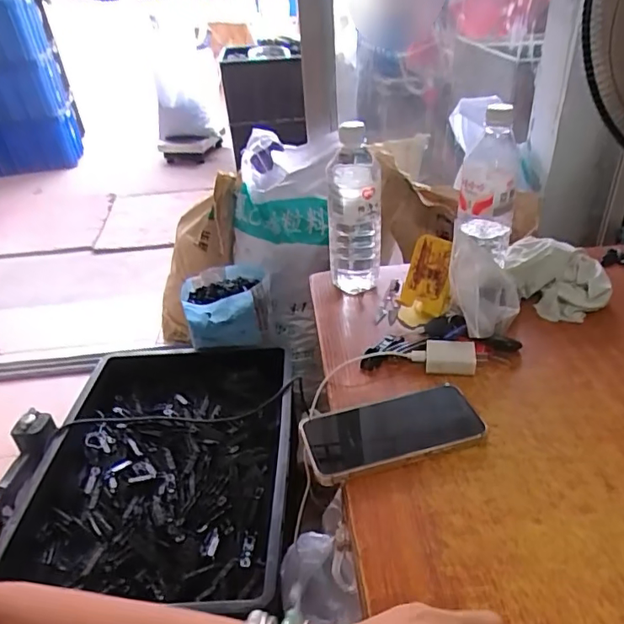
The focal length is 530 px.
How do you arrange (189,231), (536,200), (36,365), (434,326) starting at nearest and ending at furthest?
1. (434,326)
2. (536,200)
3. (189,231)
4. (36,365)

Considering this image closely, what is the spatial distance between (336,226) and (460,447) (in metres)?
0.343

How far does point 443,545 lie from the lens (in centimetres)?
39.0

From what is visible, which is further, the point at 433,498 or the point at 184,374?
the point at 184,374

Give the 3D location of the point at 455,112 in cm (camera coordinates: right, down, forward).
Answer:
(44.7, -61.3, 168.6)

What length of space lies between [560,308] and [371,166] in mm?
295

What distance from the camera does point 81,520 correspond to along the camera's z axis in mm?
841

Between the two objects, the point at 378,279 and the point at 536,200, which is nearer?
the point at 378,279

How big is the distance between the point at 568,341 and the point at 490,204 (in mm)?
188

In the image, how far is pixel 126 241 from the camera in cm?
270.5

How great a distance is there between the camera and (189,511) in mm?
837

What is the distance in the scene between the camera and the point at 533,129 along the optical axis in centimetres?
163.2

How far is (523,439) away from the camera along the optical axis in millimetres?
470

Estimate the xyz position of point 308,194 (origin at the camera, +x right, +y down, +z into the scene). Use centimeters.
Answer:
(-0.5, -26.5, 124.9)

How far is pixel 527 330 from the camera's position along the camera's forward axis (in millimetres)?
628

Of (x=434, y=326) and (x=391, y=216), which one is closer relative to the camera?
(x=434, y=326)

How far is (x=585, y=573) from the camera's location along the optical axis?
0.358 m

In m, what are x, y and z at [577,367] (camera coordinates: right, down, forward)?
(0.289, 0.060, 0.556)

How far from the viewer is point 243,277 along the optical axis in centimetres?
121.7

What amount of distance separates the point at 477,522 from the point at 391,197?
0.965 metres

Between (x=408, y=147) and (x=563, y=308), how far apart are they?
3.114 feet

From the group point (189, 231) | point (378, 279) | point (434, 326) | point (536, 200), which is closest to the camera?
point (434, 326)

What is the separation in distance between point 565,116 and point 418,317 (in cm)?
116.9
